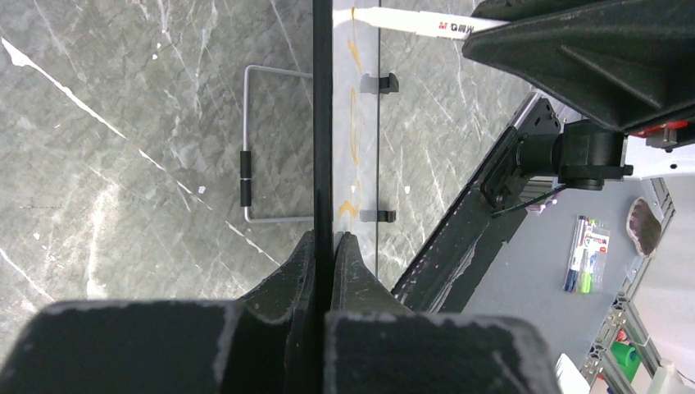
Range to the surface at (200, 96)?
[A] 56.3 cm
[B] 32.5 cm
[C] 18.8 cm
B
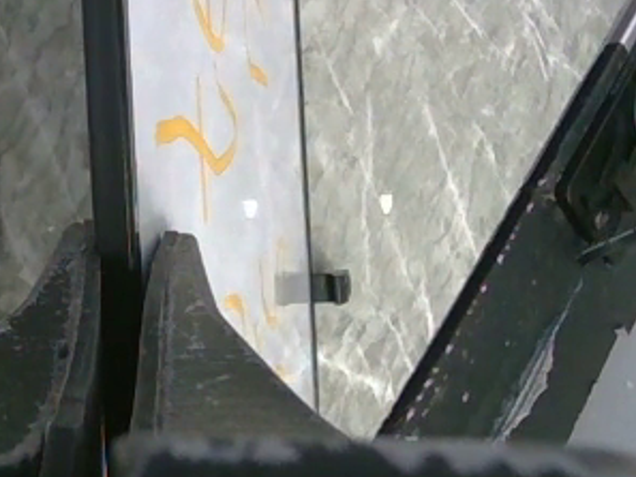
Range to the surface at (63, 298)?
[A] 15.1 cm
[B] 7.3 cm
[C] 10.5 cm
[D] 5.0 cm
C
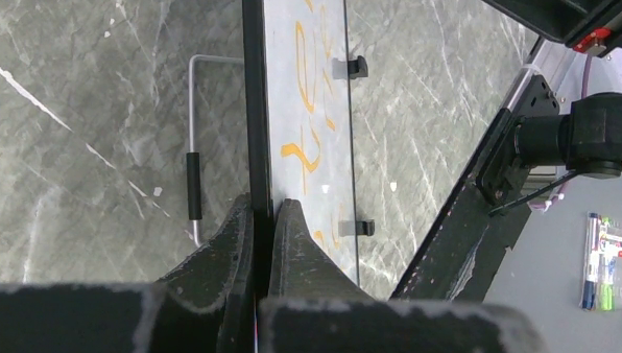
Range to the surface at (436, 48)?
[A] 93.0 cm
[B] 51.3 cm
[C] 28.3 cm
B
